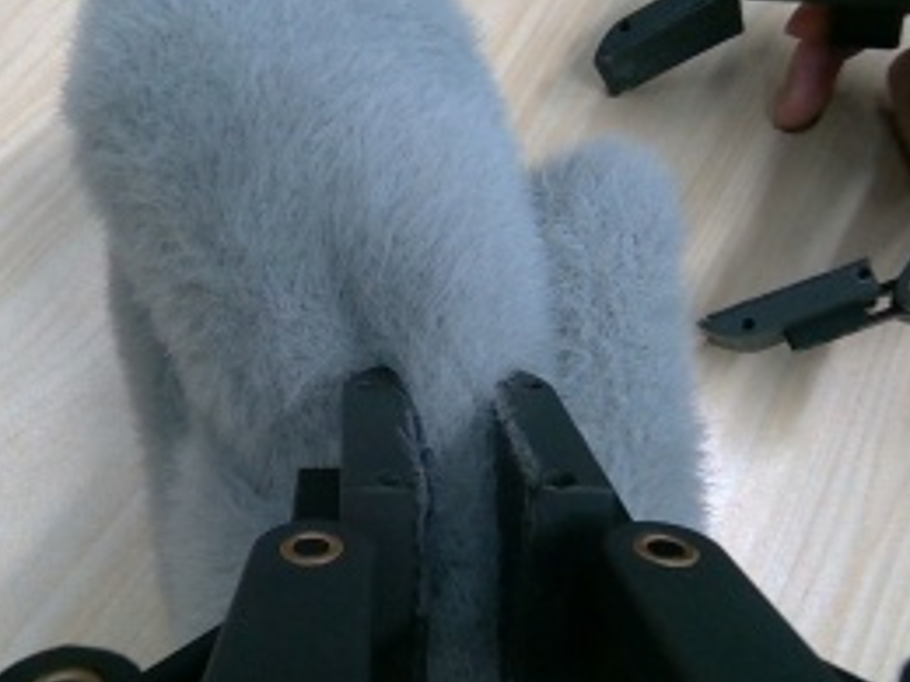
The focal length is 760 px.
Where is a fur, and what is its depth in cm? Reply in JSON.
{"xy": [341, 232], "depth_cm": 11.5}
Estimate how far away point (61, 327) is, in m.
0.180
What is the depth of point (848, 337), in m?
0.221
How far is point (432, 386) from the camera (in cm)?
10.8
